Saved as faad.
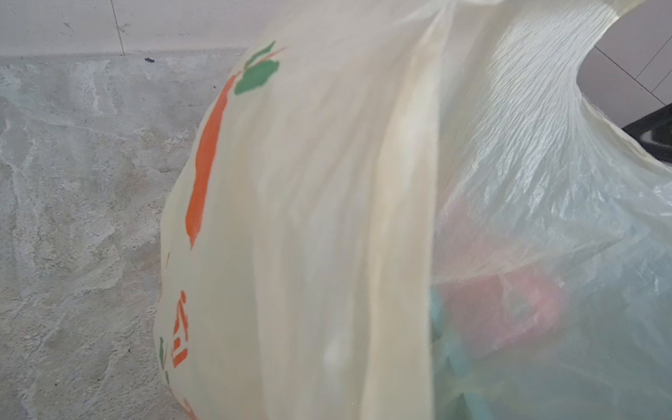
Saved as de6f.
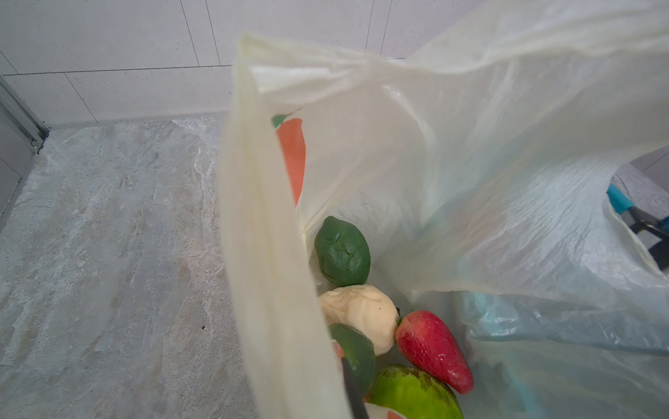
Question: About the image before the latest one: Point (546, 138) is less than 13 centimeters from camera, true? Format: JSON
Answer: {"answer": false}

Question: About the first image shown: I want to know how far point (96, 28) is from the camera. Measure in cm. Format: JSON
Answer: {"answer_cm": 49.6}

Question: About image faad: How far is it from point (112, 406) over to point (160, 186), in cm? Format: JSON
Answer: {"answer_cm": 18.0}

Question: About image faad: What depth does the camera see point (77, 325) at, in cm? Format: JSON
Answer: {"answer_cm": 29.4}

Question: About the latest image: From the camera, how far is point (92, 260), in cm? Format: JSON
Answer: {"answer_cm": 30.1}

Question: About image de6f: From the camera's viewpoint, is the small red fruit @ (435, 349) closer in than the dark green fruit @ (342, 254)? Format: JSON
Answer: {"answer": true}

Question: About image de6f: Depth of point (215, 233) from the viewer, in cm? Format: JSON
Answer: {"answer_cm": 33.8}

